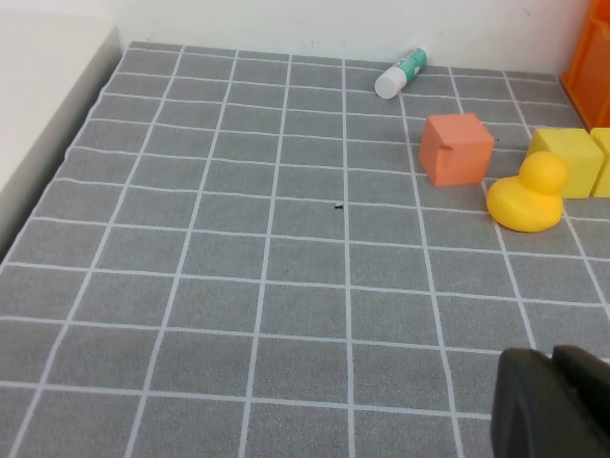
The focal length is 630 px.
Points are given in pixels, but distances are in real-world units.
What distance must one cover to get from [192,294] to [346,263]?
101mm

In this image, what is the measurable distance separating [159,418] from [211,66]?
389 millimetres

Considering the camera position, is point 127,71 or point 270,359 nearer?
point 270,359

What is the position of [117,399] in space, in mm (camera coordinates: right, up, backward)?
(-95, -87, -320)

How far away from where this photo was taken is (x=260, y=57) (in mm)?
632

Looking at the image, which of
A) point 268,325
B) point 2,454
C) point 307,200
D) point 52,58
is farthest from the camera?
point 52,58

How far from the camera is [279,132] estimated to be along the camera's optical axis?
0.53 meters

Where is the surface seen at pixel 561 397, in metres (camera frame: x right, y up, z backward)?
(0.037, -0.024, -0.091)

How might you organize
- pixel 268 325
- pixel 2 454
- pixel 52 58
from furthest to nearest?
pixel 52 58
pixel 268 325
pixel 2 454

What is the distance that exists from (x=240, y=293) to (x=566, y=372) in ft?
0.96

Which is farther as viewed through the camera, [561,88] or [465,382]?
[561,88]

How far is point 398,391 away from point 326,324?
2.27 inches

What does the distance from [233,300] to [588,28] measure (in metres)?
0.43

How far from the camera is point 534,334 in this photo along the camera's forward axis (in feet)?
1.22

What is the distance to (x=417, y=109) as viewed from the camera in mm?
574

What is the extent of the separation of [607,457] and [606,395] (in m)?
0.02

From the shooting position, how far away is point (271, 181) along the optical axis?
47.3 centimetres

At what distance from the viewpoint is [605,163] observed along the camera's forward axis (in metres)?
0.46

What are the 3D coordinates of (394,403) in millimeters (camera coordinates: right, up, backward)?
(47, -91, -328)

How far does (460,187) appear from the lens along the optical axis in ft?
1.58

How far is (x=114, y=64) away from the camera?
2.065 feet

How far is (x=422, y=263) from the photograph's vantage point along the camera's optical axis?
1.358 feet
